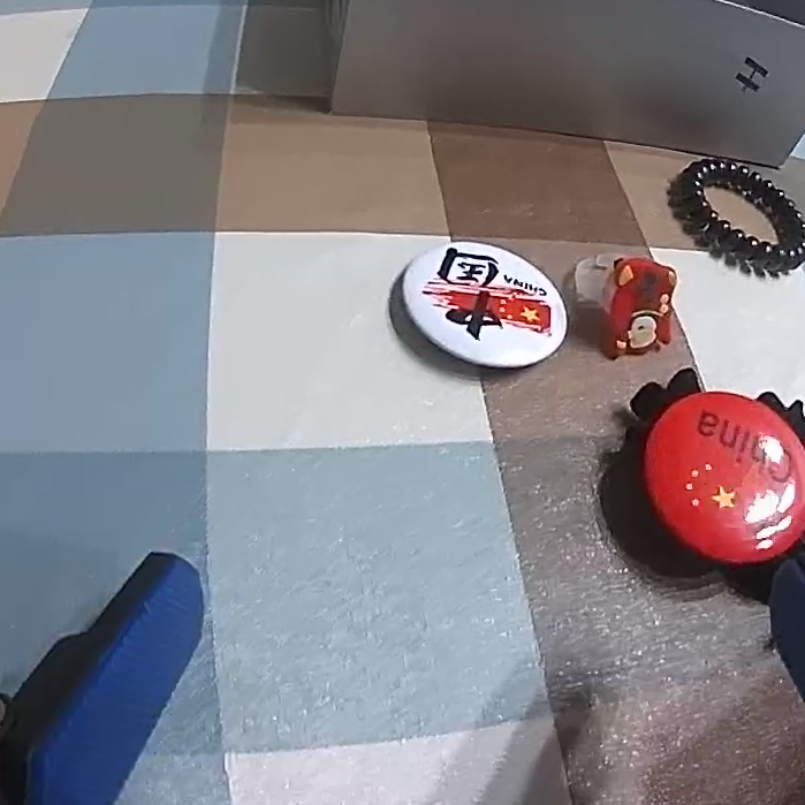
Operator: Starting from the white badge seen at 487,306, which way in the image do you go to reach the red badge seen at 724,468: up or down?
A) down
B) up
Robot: A)
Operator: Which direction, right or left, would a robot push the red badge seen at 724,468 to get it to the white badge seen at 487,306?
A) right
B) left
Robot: B)
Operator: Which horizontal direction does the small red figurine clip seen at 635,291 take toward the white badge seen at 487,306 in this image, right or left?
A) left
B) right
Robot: A)
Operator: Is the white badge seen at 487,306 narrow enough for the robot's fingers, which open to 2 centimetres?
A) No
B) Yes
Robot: A)
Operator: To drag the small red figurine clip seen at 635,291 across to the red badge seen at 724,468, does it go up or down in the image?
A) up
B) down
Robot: B)
